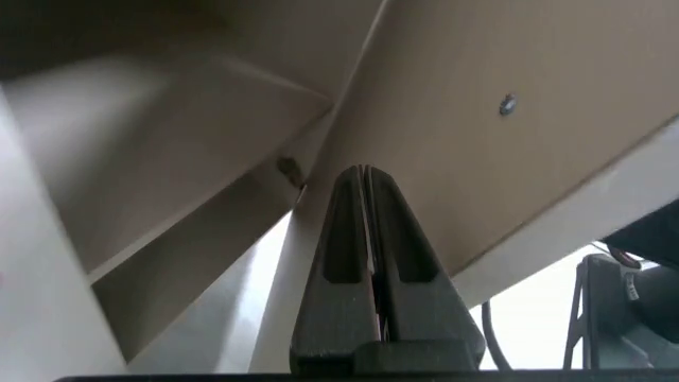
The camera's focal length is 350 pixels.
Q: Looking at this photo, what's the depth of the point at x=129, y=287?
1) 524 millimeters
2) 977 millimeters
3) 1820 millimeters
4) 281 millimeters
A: 1
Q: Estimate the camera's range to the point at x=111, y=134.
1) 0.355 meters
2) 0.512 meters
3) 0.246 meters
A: 1
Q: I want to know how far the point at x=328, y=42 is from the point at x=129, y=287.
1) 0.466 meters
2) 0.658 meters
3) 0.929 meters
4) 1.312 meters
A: 1
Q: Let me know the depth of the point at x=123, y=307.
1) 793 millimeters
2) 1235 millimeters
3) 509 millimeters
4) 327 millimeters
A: 3
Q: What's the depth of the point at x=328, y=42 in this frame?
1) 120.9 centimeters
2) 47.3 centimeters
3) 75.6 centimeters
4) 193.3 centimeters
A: 2
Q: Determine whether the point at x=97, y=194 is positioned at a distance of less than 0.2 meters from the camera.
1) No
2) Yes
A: 1
